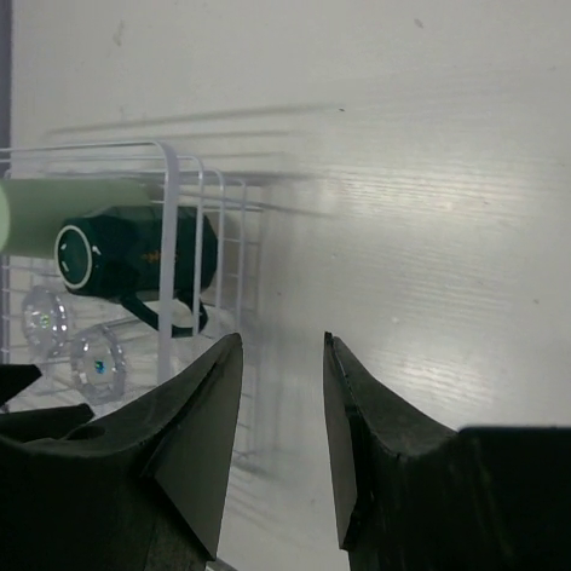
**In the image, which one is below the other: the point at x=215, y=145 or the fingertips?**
The fingertips

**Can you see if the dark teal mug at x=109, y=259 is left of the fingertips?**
Yes

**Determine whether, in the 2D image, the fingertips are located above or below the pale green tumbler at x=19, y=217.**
Below

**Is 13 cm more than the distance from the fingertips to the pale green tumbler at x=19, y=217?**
No

